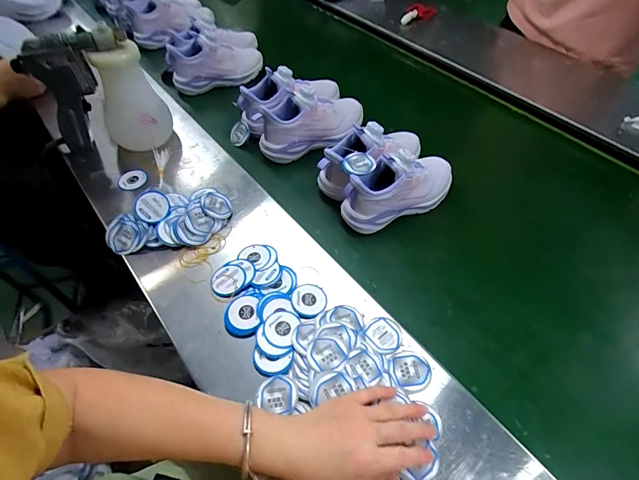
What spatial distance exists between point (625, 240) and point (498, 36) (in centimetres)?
61.8

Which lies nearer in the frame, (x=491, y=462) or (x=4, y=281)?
(x=491, y=462)

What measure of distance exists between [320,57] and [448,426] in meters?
1.063

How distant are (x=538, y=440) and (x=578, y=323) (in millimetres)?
167

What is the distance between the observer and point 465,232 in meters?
0.574

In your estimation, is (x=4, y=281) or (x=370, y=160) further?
(x=4, y=281)

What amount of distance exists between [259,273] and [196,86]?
468mm

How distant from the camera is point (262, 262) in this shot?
515mm

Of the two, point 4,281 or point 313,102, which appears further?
point 4,281

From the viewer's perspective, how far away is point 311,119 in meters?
0.641

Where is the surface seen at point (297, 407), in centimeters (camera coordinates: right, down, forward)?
(-2.4, 17.9, 39.5)

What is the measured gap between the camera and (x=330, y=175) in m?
0.582

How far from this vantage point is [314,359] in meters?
0.430

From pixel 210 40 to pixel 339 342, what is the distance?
624 mm

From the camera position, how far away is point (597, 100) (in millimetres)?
810

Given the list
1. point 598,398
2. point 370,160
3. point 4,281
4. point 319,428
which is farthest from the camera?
point 4,281

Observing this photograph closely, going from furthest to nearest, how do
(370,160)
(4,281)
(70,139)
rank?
(4,281) → (70,139) → (370,160)

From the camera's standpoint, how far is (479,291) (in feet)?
1.697

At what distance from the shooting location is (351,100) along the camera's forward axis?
69.6cm

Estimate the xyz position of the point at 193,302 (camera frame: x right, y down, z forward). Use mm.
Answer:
(-165, 81, 482)

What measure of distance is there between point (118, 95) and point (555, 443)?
2.569 ft

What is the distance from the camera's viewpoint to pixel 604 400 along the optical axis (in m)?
0.432

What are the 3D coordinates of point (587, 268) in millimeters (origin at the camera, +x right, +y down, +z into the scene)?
(386, 41, 530)
